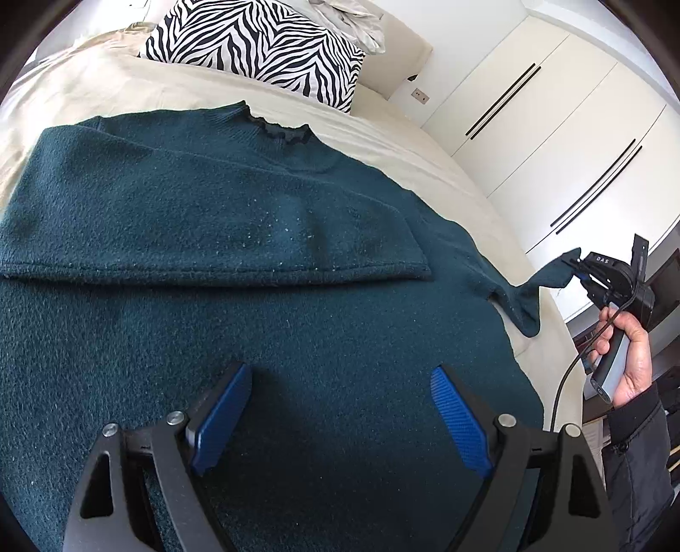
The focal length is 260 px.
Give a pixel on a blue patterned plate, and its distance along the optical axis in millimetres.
Not found
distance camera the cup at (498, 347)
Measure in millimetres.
Not in frame
The spot at (298, 392) vs the spot at (313, 271): is the first one nearer the camera? Reply YES or NO.
YES
Do you have the sweater in sight? Reply YES or NO.
YES
